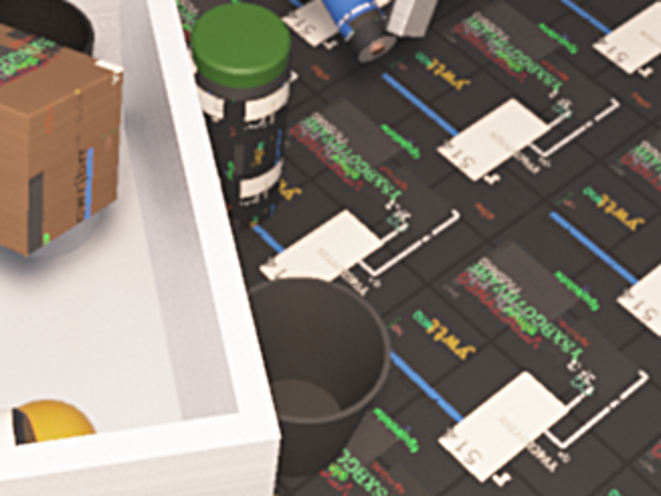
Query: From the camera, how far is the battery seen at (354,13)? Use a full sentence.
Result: In this image, the depth of the battery seen at (354,13) is roughly 806 millimeters.
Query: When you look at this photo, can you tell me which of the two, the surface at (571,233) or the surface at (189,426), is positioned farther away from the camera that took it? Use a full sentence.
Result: Comparing the surface at (571,233) with the surface at (189,426), the object at greater depth is the surface at (571,233).
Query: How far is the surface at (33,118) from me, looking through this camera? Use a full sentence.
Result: The camera sees the surface at (33,118) at a depth of 605 millimeters.
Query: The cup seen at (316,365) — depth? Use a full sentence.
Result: In this image, the depth of the cup seen at (316,365) is roughly 825 millimeters.
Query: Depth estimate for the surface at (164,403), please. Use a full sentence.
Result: The surface at (164,403) appears at a camera distance of 820 millimeters.
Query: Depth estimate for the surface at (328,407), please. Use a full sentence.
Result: From the look of it, the surface at (328,407) is 827 millimeters from the camera.
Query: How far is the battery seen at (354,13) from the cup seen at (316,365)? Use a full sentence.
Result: Measured in 3D, the distance from the battery seen at (354,13) to the cup seen at (316,365) is 198 millimeters.
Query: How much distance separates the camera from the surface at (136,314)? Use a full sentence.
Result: The surface at (136,314) lies at roughly 855 millimeters from the camera.
